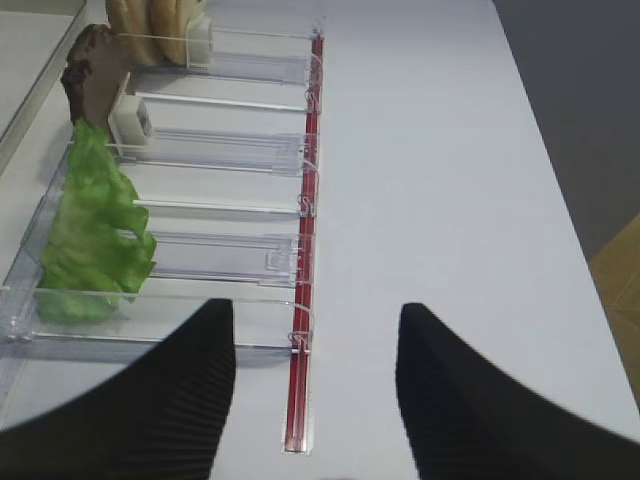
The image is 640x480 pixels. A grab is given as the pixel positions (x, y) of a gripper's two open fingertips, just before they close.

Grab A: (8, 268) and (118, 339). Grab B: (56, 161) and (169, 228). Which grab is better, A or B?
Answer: B

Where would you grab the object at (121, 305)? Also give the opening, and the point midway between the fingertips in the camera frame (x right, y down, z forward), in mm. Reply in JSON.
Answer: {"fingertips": [[44, 180], [167, 235]], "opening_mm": 81, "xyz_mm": [-118, -10, 267]}

